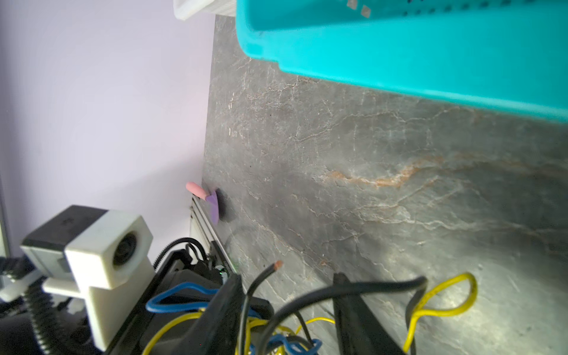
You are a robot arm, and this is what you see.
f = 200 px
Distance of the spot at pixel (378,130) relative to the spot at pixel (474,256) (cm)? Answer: Close to 9.7 cm.
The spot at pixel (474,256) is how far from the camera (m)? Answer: Depth: 0.117 m.
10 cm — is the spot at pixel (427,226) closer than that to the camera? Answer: no
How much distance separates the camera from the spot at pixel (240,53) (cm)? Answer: Maybe 36.4 cm.
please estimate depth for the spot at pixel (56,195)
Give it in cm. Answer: Depth: 45.3 cm.
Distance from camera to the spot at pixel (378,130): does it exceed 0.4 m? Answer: no
